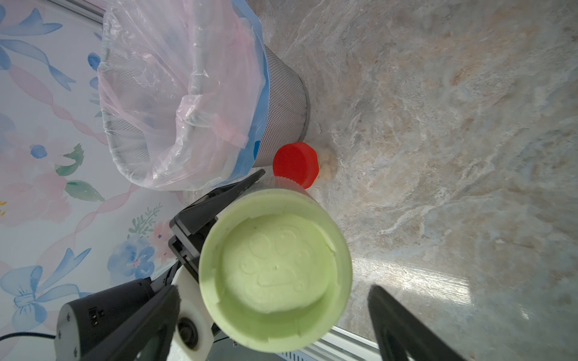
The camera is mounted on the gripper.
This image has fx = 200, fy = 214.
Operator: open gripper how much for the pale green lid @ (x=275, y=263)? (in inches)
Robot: ~3 inches
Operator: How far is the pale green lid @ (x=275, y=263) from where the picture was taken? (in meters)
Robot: ~0.10 meters
